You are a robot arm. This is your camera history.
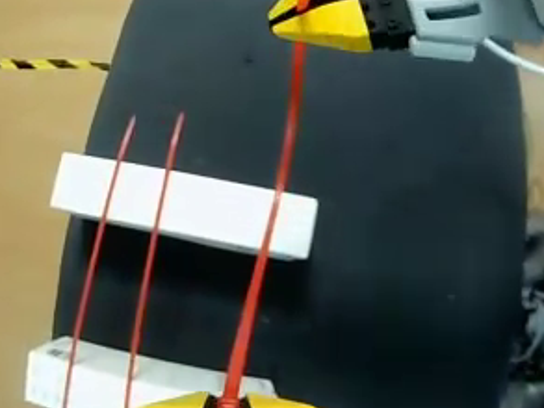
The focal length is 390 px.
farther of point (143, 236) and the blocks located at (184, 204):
point (143, 236)
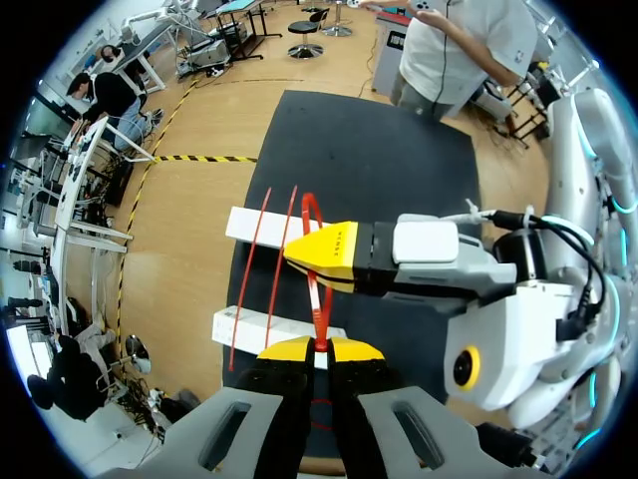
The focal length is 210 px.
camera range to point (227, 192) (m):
1.305
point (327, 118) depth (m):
0.549
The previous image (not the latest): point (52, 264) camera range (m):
1.175
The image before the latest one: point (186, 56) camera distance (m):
0.537
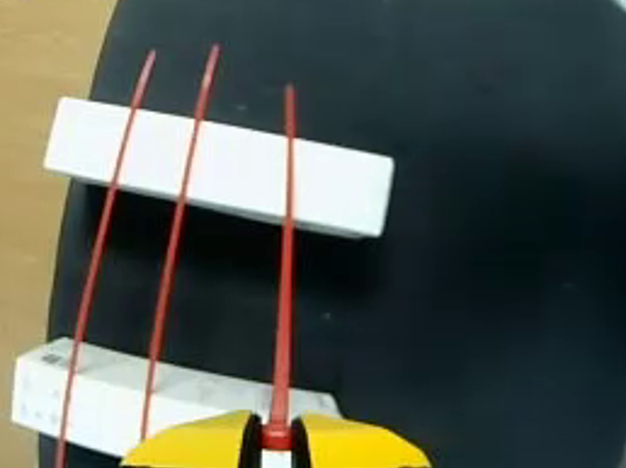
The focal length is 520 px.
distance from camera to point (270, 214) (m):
0.399
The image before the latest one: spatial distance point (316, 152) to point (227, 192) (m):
1.004
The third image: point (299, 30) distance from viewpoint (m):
0.512
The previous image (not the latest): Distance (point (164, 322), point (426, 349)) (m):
1.674
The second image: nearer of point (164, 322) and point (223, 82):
point (164, 322)
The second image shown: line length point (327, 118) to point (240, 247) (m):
0.447
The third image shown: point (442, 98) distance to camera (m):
0.522
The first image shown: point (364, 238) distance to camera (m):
0.523
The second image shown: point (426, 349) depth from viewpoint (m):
0.482
